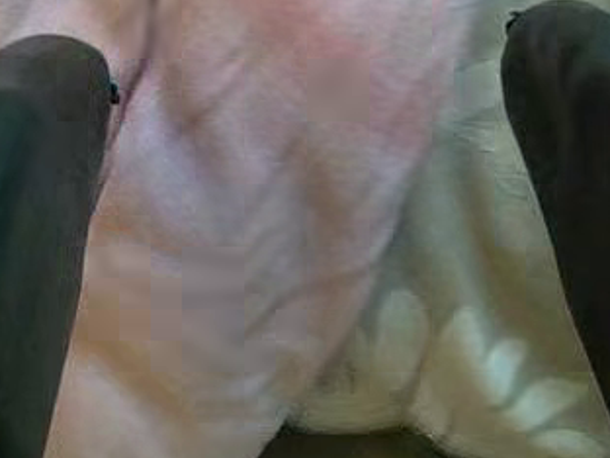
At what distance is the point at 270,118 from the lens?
0.14 m

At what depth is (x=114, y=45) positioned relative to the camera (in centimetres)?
13.4

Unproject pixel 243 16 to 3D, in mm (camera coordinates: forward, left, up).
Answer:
(129, 11, 36)

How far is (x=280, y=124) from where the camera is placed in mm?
137

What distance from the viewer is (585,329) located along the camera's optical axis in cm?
8.2

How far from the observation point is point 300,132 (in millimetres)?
137

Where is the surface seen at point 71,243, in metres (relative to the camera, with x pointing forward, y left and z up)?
(0.078, 0.023, -0.001)

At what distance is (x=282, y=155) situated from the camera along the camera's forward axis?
0.458ft

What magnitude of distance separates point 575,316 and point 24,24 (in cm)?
10.3

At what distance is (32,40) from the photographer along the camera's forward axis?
0.296 ft

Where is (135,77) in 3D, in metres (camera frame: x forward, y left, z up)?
(0.137, 0.030, 0.027)

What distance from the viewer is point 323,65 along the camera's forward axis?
13.0 centimetres

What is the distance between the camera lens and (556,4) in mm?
92
